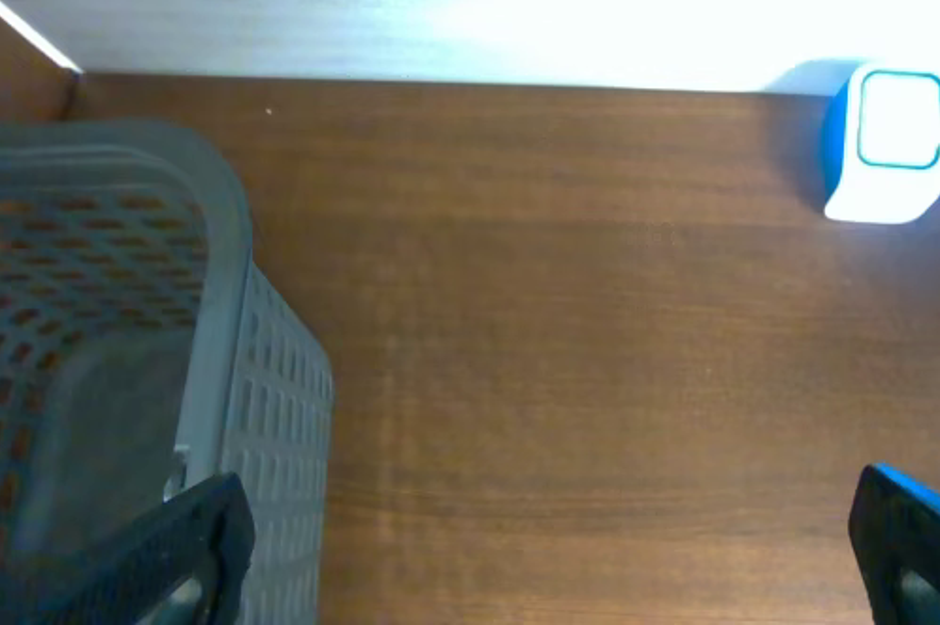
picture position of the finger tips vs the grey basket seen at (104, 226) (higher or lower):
lower
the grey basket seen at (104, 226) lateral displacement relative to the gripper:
26.2 centimetres to the left
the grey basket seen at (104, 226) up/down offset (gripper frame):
5.0 centimetres down
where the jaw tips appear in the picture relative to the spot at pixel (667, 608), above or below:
above
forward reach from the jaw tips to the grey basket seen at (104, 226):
25.9 centimetres
